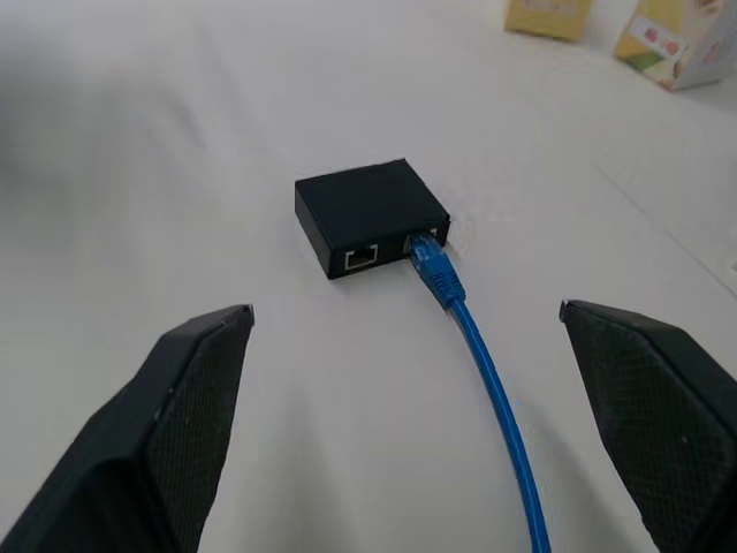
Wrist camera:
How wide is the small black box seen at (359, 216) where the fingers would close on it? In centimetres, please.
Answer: I'd estimate 6 cm.
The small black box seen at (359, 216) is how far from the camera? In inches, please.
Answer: The small black box seen at (359, 216) sits about 7 in away.
